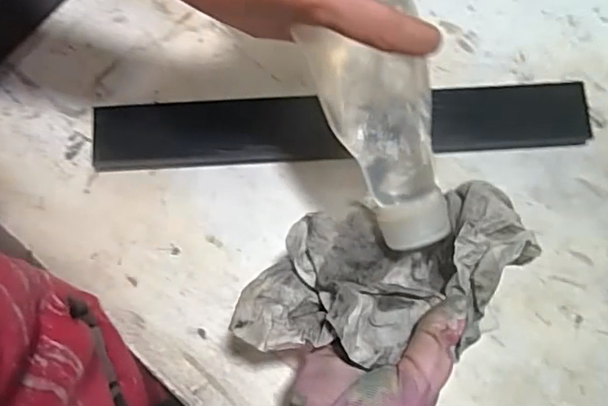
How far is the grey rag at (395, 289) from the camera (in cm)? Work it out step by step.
Edge pixels: (233, 314), (540, 253)
True span ≈ 18.3 cm
Apparent span = √((540 − 233)² + (314 − 253)²) = 313 px
Focal length ≈ 560 px
Distance = focal length × true span ÷ apparent span = 560 × 18.3 ÷ 313 = 32.7 cm
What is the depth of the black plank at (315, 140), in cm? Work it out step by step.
Edge pixels: (92, 140), (589, 115)
True span ≈ 39.4 cm
Apparent span = √((589 − 92)² + (140 − 115)²) = 498 px
Distance = focal length × true span ÷ apparent span = 560 × 39.4 ÷ 498 = 44.3 cm
